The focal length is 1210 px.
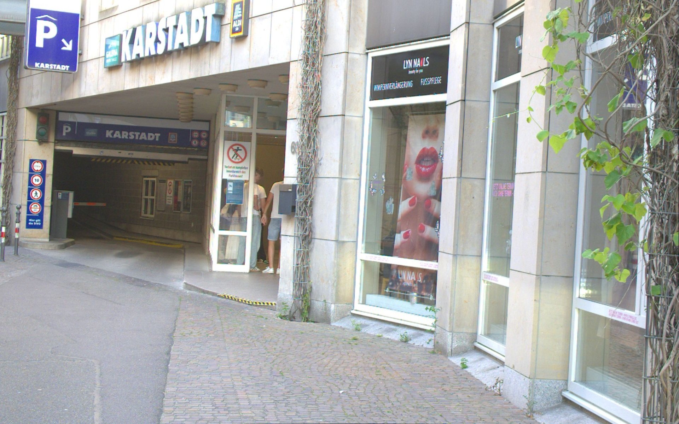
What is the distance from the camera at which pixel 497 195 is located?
11.5 metres

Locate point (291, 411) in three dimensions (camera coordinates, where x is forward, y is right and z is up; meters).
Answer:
(8.67, -0.32, -1.45)

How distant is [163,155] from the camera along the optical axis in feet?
94.9

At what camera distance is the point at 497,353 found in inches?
438

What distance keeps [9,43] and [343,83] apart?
19.2m

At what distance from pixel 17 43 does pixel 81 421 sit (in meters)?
24.3

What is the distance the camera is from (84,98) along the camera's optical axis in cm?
2458

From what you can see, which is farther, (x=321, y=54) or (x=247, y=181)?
(x=247, y=181)

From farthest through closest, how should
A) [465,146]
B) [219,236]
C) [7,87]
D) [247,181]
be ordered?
[7,87], [219,236], [247,181], [465,146]

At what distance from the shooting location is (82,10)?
23.9 metres

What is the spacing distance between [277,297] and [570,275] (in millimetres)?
8752

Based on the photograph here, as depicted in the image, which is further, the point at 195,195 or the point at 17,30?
the point at 195,195

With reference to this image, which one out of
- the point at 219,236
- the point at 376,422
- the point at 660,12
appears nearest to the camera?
the point at 660,12

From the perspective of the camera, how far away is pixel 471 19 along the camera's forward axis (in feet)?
38.4

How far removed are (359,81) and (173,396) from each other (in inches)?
245

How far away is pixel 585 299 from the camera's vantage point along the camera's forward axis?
866 centimetres

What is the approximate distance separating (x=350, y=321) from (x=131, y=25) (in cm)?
968

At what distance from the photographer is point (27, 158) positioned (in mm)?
28610

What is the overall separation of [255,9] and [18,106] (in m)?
13.2

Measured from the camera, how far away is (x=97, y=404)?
28.8 ft

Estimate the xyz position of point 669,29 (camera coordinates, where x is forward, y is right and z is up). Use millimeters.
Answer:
(5632, 1547, 823)

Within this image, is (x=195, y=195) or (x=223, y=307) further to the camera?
(x=195, y=195)

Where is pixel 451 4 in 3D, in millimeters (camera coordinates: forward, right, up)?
(13020, 1221, 2177)
